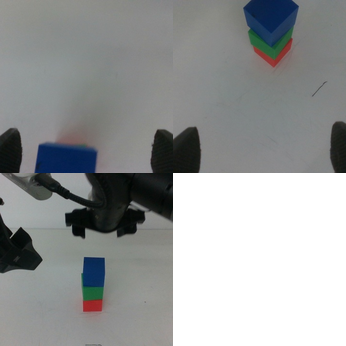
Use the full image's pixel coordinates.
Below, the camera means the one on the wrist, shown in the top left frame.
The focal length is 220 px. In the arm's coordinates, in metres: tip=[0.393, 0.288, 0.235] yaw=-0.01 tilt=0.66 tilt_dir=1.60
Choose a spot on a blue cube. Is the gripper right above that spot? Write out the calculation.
Blue cube: at (66, 157)
Where the gripper would land: (83, 151)
Gap right in the picture ≈ -0.016 m
Gap up in the picture ≈ -0.005 m
Picture right, in the arm's axes = (cos(yaw), sin(yaw)) = (cos(-0.01), sin(-0.01)) = (1.000, -0.010)
Picture up, in the arm's axes = (-sin(yaw), cos(yaw)) = (0.010, 1.000)
Move = gap right × picture right + gap up × picture up = -0.016 × (1.000, -0.010) + (-0.005) × (0.010, 1.000) = (-0.016, -0.005) m
Target = tip + move = (0.393, 0.288) + (-0.016, -0.005) = (0.377, 0.283) m
Length of the move = √((-0.016)² + (-0.005)²) = 0.017 m
Lined up (within 0.02 m)? 0.017 < 0.02, so yes
